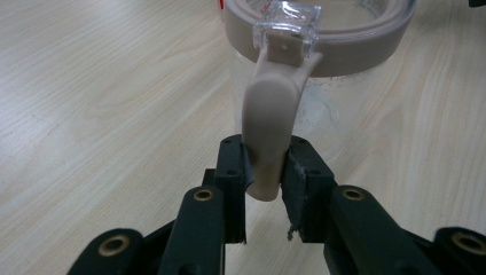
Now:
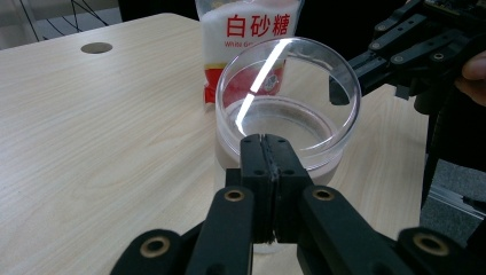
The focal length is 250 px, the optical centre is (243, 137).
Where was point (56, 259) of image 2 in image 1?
[76, 175]
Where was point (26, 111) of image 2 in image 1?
[31, 39]
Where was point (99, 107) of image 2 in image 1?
[104, 27]
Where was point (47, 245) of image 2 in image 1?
[66, 162]
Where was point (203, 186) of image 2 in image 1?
[225, 96]
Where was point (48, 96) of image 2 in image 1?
[51, 22]
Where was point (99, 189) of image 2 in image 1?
[112, 107]
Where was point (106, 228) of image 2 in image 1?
[122, 144]
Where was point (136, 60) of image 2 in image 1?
out of view
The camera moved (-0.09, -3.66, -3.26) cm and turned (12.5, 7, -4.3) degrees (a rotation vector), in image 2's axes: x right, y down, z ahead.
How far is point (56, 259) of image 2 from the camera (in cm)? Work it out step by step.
Match in image 1: (76, 175)
Lens distortion: small
Corrected for the turn = (76, 175) rotated by (-12.5, -7, 4.3) degrees = (11, 224)
Disparity in x = 11 - 56 = -45 px
Pixels from centre = 11 - 243 = -232 px
Depth = (focal length * move right - pixels from centre * move ahead) / disparity = (250 * (-0.09) - (-232) * (-3.26)) / (-45) = (-22.5 - 756.32) / (-45) = -778.82 / (-45) = 17.3 cm
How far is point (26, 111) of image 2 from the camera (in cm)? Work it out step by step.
Match in image 1: (31, 39)
Lens distortion: small
Corrected for the turn = (31, 39) rotated by (-12.5, -7, 4.3) degrees = (-3, 73)
Disparity in y = 73 - 111 = -38 px
Pixels from centre = 73 - 137 = -64 px
Depth = (focal length * move down - pixels from centre * move ahead) / disparity = (250 * (-3.66) - (-64) * (-3.26)) / (-38) = (-915 - 208.64) / (-38) = -1123.64 / (-38) = 29.6 cm
